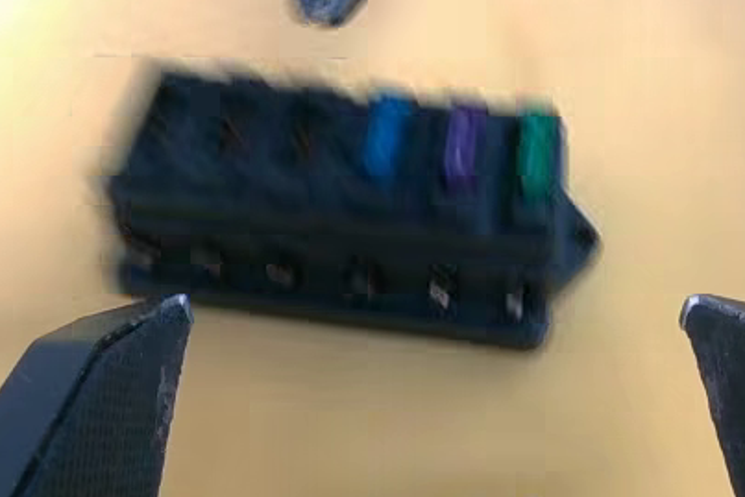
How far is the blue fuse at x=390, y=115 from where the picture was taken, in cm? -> About 15.9 centimeters.
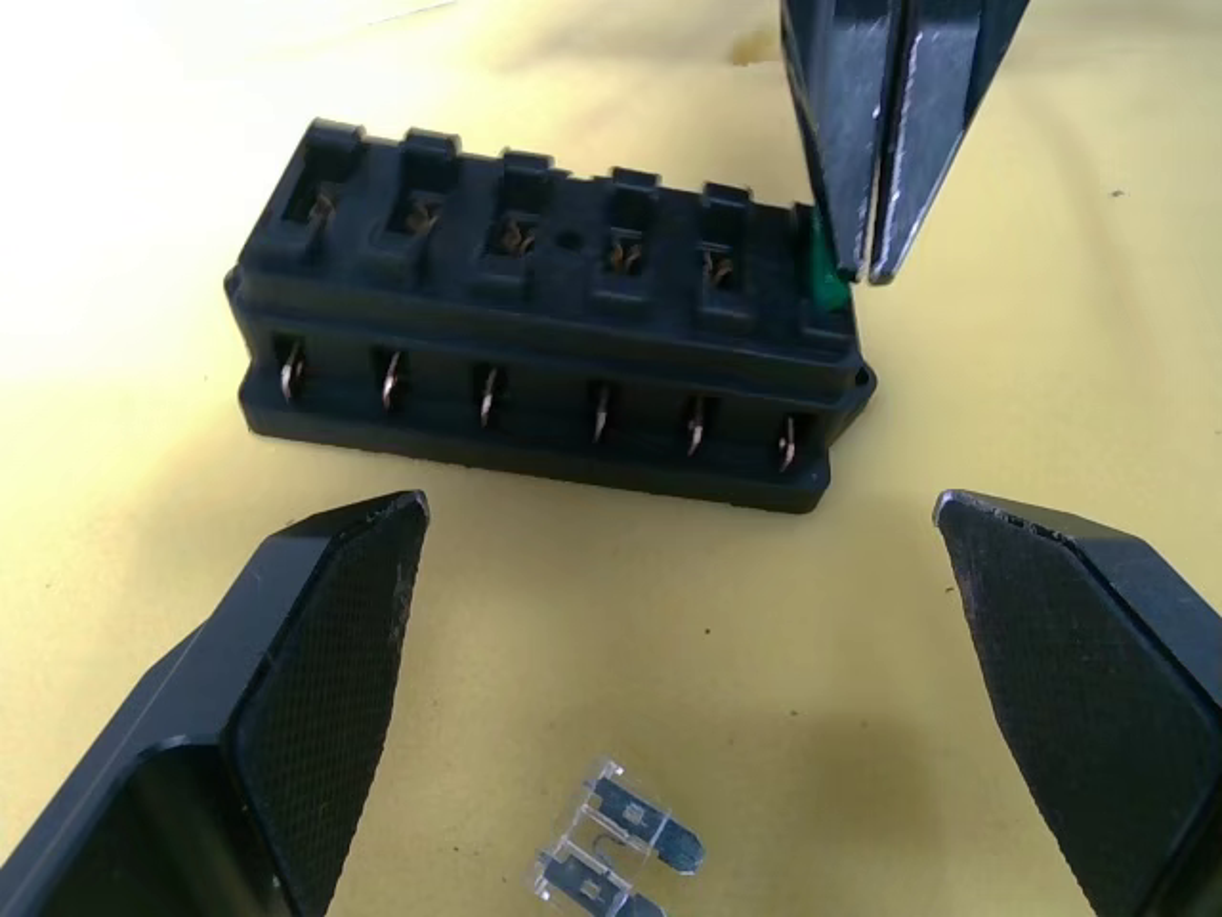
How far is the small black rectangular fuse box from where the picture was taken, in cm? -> About 10.9 centimeters.
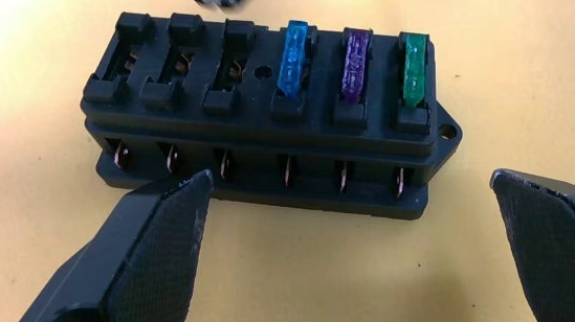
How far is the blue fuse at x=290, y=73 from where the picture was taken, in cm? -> About 10.7 centimeters.
